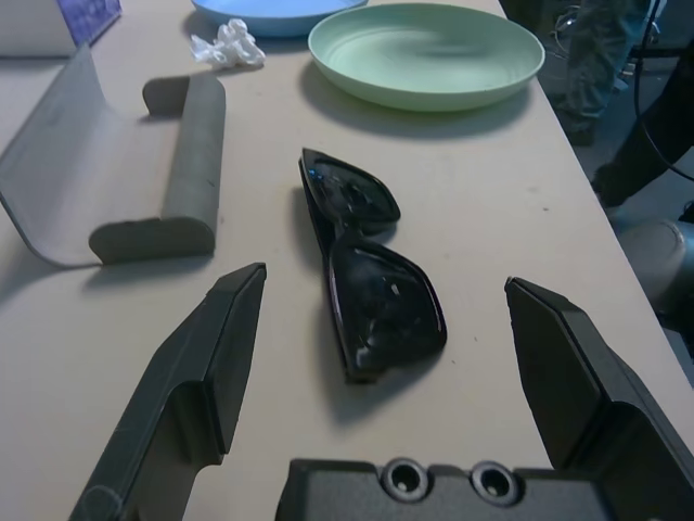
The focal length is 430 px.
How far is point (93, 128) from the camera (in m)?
0.32
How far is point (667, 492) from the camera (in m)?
0.07
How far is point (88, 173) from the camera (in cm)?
29.3
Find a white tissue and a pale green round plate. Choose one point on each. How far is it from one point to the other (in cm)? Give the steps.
White tissue: pixel (234, 48), depth ~ 40.4 cm
Pale green round plate: pixel (410, 56), depth ~ 41.8 cm
Difference in the image plane ~ 16.8 cm
Depth difference = 41.8 - 40.4 = 1.4 cm
Straight-line distance = sqrt(difference in the image plane**2 + depth difference**2) = sqrt(16.8**2 + 1.4**2) = 16.9 cm
